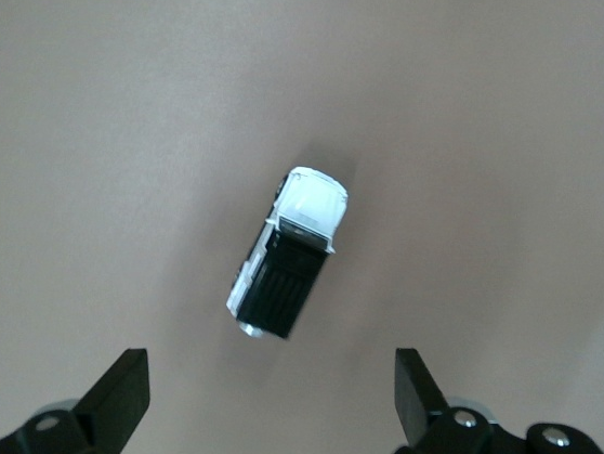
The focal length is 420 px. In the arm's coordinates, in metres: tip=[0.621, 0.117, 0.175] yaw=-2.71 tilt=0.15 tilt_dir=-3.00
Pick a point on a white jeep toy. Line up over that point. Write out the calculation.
White jeep toy: pixel (286, 256)
Going straight down, the gripper lands at: (257, 260)
Gap right in the image: about 0.020 m
Gap up in the image: about 0.004 m
Image right, in the arm's axes = (cos(yaw), sin(yaw)) = (cos(-2.71), sin(-2.71)) = (-0.908, -0.418)
Image up, in the arm's axes = (-sin(yaw), cos(yaw)) = (0.418, -0.908)
Move = gap right * image right + gap up * image up = 0.020 * (-0.908, -0.418) + 0.004 * (0.418, -0.908) = (-0.016, -0.012) m
Goal = tip + move = (0.621, 0.117) + (-0.016, -0.012) = (0.605, 0.105) m
Length of the move = sqrt((-0.016)^2 + (-0.012)^2) = 0.02000 m
Lined up before moving (within 0.02 m)? 0.02000 >= 0.02, so no
